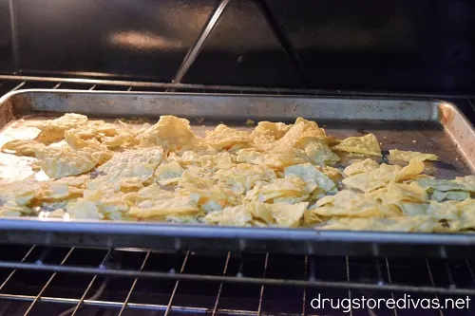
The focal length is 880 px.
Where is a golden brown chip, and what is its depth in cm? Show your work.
Location: (64, 161)
Opposite edges: (36, 158), (95, 164)
Size in the image = sqrt((95 - 36)^2 + (164 - 158)^2) = 59 px
Real size: about 5.5 cm
Distance = focal length * real size / size in the image = 880 * 5.5 / 59 = 82.0 cm
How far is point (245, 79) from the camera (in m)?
0.96
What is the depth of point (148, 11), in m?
0.94
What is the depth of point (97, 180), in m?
0.80
